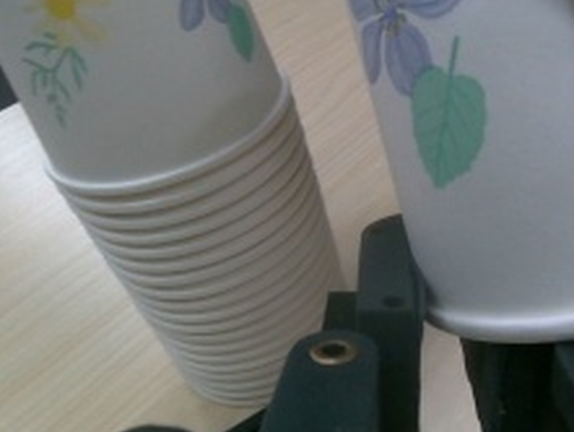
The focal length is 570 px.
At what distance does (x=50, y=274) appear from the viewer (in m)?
0.304

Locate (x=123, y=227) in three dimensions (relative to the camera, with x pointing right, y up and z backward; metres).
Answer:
(-0.043, -0.003, -0.161)

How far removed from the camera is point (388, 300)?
80 millimetres

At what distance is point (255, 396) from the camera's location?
0.674 ft

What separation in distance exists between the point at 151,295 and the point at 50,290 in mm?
136

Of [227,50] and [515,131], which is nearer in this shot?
[515,131]

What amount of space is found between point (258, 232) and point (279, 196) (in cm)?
1.2

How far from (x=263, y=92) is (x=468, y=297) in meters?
0.095

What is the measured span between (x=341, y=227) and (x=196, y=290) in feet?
0.376

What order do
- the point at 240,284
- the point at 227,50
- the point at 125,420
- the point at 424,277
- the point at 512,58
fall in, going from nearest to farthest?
the point at 512,58, the point at 424,277, the point at 227,50, the point at 240,284, the point at 125,420

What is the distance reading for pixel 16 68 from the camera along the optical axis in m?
0.142

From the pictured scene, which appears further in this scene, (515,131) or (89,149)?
(89,149)

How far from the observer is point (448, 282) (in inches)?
3.19

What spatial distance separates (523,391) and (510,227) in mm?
25

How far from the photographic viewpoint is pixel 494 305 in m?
0.075

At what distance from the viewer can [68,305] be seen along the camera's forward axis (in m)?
0.281

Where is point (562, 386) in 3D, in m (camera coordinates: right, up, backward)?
(0.034, -0.021, -0.064)

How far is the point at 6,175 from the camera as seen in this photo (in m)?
0.399

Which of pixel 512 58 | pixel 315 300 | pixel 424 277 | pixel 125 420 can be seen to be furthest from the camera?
pixel 125 420

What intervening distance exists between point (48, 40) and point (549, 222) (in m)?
0.113

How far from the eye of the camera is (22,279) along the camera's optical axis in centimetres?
30.7

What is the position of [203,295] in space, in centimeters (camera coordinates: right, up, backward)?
(-2.4, -2.4, -17.4)

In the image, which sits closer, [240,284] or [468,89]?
[468,89]
